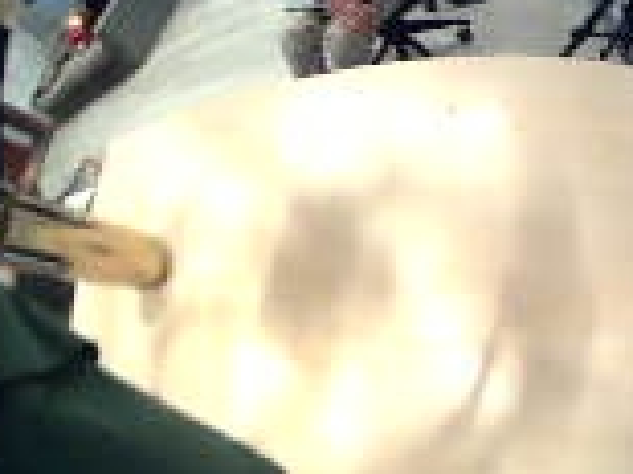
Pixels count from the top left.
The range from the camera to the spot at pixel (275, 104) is 20.7 inches.
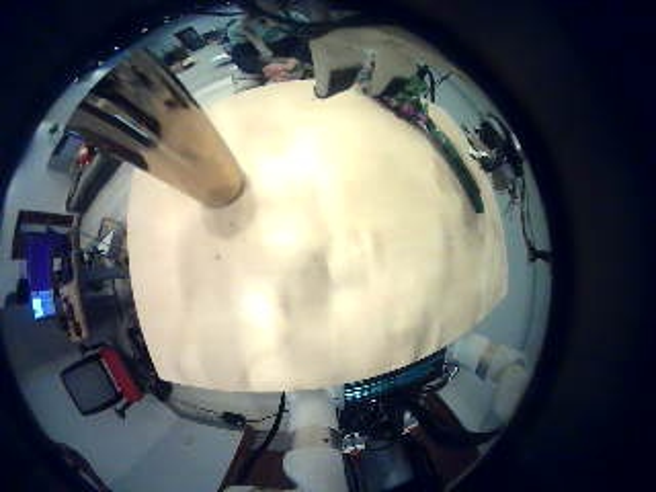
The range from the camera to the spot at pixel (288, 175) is 10.0 inches.
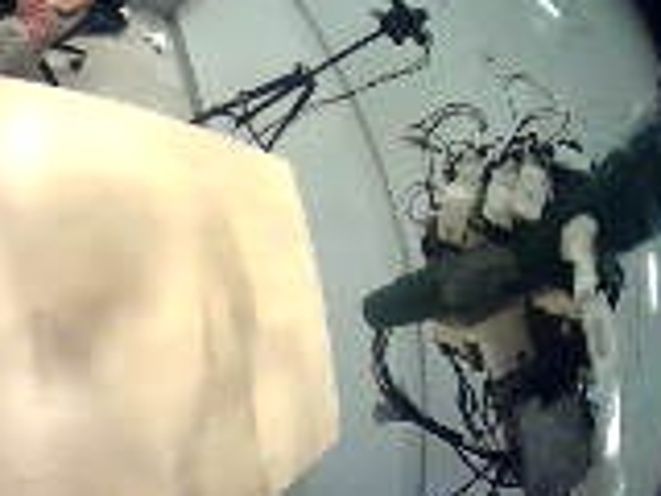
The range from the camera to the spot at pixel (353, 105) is 53.6 inches.
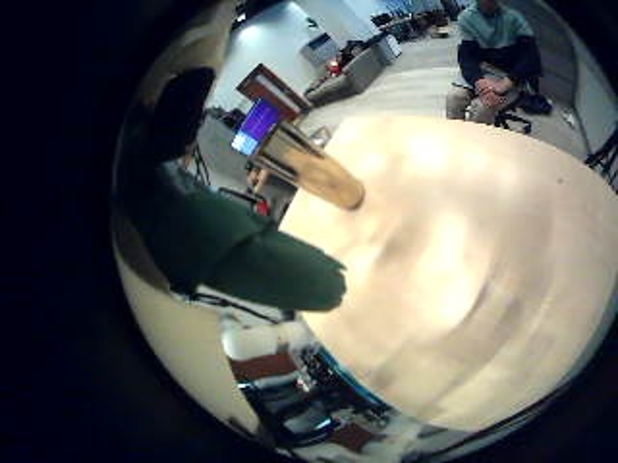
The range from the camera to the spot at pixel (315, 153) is 10.8 inches.
